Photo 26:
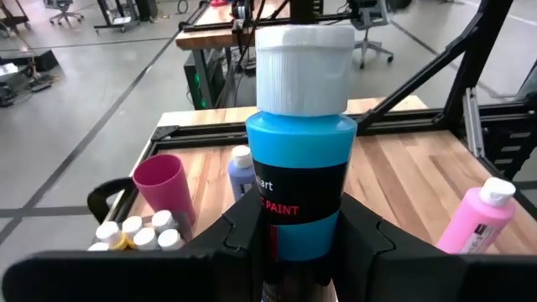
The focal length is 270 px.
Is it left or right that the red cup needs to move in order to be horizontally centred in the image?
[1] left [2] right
[2] right
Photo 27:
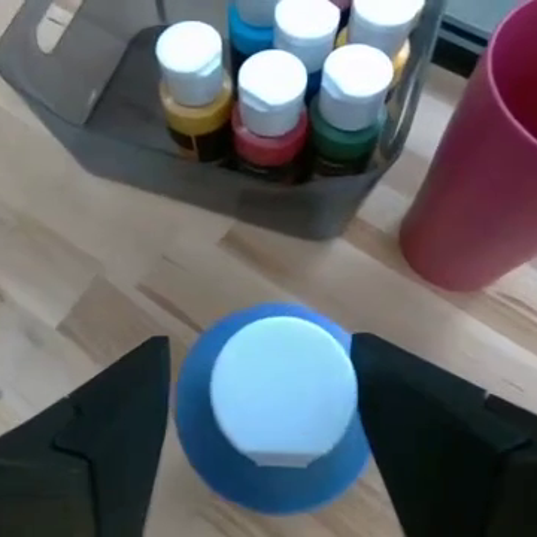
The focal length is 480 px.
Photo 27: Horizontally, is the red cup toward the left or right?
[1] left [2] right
[2] right
